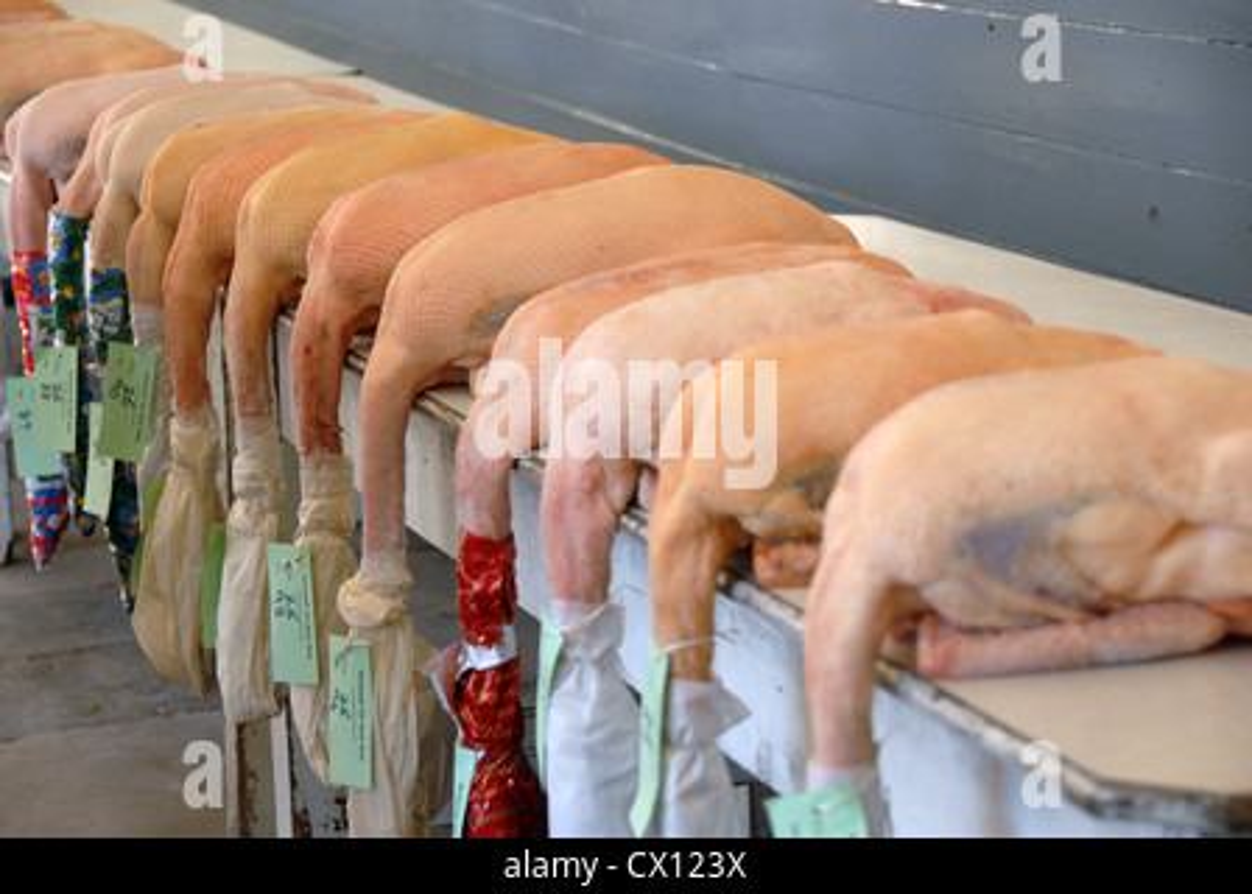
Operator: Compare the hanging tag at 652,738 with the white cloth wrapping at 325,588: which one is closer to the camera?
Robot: The hanging tag.
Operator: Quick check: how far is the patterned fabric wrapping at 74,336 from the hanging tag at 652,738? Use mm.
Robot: 1136 millimetres.
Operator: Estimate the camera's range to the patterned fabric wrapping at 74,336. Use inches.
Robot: 99.5 inches.
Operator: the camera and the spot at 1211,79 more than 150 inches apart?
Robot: Nope.
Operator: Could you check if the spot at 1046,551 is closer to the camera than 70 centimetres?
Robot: Nope.
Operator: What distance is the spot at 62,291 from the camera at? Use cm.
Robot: 250.1 centimetres.
